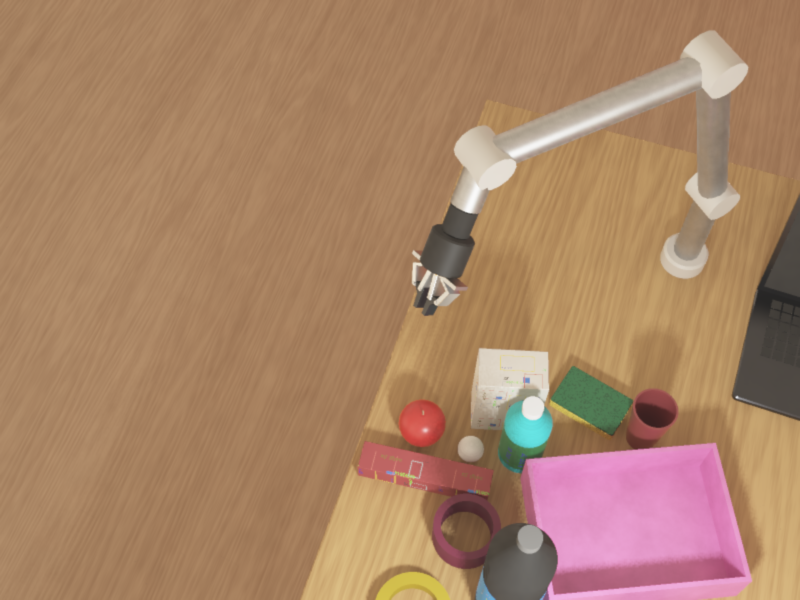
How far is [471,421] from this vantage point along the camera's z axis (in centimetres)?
167.5

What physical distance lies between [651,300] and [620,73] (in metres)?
1.532

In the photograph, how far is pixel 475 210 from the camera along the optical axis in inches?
55.54

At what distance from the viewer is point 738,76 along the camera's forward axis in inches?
52.75

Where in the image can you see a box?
(423,471)

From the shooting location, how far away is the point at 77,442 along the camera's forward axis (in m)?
2.560

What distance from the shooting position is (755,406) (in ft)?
5.609

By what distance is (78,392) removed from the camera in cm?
262.6

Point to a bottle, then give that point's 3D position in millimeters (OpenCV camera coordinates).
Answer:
(524, 433), at (178, 191, 1541)

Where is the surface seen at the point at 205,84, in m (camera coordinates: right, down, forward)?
(-0.564, -0.624, 3.124)

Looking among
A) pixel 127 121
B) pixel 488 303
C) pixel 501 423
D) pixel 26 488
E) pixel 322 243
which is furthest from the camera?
pixel 127 121

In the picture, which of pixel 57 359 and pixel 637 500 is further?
pixel 57 359

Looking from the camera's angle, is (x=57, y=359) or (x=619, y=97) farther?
(x=57, y=359)

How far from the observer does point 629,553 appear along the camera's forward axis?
158.7 centimetres

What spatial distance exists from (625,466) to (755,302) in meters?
0.392

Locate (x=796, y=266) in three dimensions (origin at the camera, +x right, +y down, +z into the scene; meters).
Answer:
(0.647, -0.055, 1.761)

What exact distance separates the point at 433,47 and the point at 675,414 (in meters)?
1.886

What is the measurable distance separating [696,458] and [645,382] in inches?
6.26

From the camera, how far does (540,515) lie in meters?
1.614
